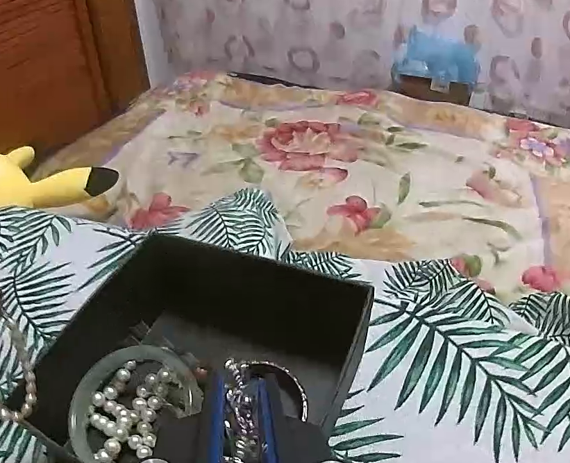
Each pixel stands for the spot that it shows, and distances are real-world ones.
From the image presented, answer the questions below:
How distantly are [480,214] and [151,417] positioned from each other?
788 millimetres

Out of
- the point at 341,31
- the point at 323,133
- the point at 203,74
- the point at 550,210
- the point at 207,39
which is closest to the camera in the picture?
the point at 550,210

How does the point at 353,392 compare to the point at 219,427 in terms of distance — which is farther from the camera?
the point at 353,392

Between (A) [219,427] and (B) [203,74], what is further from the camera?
(B) [203,74]

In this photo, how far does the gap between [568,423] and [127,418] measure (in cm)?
24.2

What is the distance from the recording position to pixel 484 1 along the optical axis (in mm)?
1522

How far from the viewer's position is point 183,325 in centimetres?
24.8

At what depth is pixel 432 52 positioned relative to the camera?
1.70 metres

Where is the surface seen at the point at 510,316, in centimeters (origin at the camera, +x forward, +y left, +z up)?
(51.9, -31.1, -10.5)

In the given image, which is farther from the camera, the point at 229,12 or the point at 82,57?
the point at 229,12

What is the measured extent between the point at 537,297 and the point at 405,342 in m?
0.45

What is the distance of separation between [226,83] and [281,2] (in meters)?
0.77

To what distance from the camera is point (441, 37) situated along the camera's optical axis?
1.69 m

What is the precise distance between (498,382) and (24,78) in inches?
47.34

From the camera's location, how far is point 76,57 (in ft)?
3.65

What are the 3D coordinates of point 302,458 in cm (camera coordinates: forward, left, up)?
(8.2, -0.5, -4.8)

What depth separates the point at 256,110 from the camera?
125.5cm

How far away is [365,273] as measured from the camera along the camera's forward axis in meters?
0.65

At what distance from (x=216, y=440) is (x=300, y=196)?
0.79m

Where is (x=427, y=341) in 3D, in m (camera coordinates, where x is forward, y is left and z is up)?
(0.237, -0.085, -0.062)

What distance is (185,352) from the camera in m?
0.23

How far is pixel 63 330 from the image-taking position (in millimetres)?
181

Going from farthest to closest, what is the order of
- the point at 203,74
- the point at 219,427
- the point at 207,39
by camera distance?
the point at 207,39
the point at 203,74
the point at 219,427
